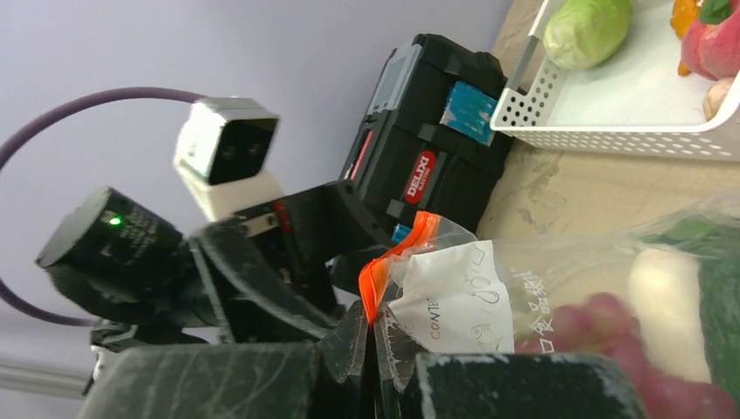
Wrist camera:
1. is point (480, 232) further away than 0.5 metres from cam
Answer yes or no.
yes
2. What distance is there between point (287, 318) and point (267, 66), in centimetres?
about 61.7 centimetres
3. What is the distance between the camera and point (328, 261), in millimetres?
about 254 millimetres
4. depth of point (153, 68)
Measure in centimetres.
about 62.7 centimetres
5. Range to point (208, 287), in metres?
about 0.175 metres
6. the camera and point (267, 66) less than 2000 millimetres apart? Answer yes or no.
yes
